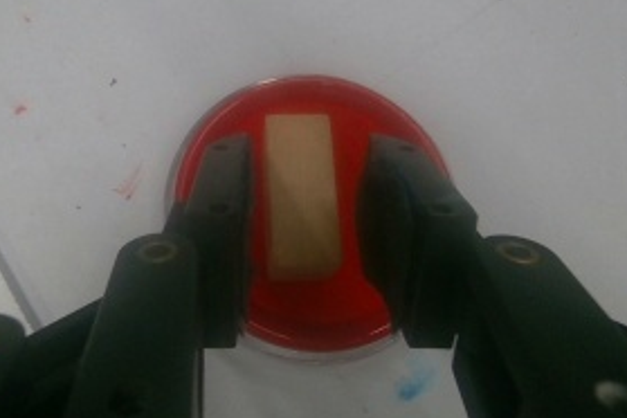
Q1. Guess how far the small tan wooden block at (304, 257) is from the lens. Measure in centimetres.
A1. 9.6 centimetres

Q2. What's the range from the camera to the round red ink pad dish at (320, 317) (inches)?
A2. 4.7 inches

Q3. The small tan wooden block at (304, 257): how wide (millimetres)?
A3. 14 millimetres

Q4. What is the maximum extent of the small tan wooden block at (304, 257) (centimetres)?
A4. 3.4 centimetres

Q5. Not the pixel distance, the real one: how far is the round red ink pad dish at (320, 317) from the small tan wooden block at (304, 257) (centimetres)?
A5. 3.2 centimetres

